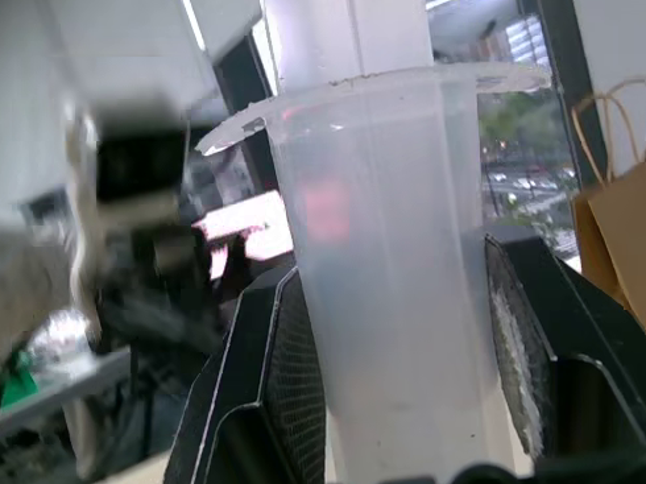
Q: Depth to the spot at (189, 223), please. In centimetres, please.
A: 25.6
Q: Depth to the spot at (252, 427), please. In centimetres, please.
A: 6.3
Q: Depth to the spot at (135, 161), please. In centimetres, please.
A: 22.1
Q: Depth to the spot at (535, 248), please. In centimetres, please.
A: 8.1
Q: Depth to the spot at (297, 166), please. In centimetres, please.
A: 8.6
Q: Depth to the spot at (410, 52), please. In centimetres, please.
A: 8.4
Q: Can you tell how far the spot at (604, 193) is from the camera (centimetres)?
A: 48.6
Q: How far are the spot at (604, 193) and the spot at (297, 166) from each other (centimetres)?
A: 48.6
